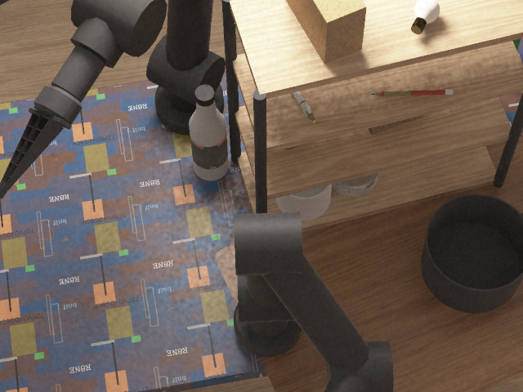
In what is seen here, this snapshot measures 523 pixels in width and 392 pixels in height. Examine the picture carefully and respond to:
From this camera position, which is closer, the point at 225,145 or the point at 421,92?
the point at 421,92

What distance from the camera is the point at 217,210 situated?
208.1 cm

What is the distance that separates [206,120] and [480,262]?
19.92 inches

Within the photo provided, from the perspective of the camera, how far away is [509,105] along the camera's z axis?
2173 mm

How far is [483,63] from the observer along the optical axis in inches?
72.66

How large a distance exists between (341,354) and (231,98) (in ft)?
1.471

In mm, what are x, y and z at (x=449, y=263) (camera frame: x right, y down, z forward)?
(307, 111, 2027)

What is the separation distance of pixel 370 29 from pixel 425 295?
510mm

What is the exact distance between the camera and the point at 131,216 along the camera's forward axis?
6.814 feet

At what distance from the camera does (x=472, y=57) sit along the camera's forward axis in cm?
185.1

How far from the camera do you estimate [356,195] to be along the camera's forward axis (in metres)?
2.065

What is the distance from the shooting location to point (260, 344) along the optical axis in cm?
193.1

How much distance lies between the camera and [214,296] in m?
2.007

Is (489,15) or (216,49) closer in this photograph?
(489,15)

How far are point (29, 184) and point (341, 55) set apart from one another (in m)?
0.688

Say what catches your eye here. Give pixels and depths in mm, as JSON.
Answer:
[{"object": "pencil", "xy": [415, 92], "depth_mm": 1813}, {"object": "bottle", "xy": [208, 136], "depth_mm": 1981}]

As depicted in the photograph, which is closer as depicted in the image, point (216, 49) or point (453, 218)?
point (453, 218)

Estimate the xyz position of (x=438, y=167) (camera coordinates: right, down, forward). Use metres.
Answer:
(0.300, -0.048, 2.099)
